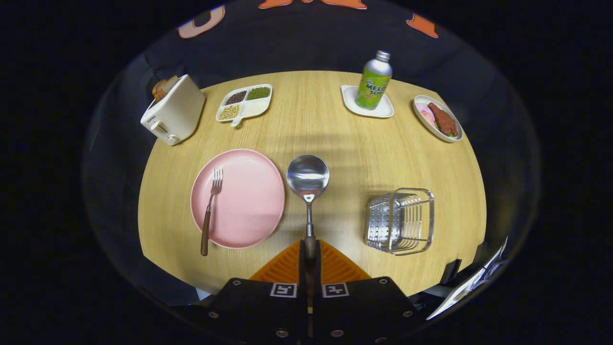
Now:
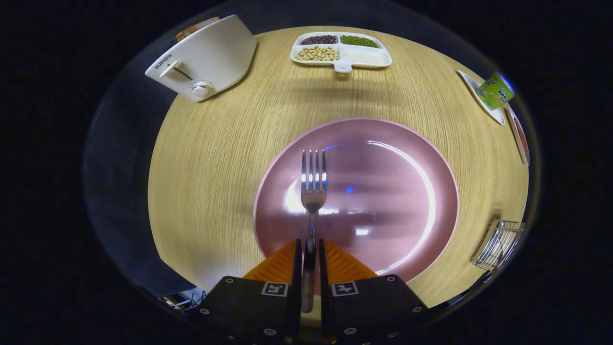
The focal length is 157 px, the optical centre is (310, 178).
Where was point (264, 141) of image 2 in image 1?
[200, 167]
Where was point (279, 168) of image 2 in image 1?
[202, 177]
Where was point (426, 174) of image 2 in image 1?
[269, 171]
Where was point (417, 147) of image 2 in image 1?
[259, 158]
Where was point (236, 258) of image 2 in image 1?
[187, 233]
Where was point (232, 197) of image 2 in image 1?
[186, 196]
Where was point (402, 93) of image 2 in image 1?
[270, 128]
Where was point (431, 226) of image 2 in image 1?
[277, 201]
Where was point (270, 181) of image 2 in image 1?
[198, 182]
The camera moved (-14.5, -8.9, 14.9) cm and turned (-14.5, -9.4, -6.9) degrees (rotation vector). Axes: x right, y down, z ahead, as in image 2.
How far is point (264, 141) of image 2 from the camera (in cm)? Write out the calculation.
In image 1: (200, 167)
Lens distortion: too large to triangulate
Estimated depth ≈ 17.6 cm
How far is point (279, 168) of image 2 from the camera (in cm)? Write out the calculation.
In image 1: (202, 177)
Lens distortion: too large to triangulate
Estimated depth ≈ 14.2 cm
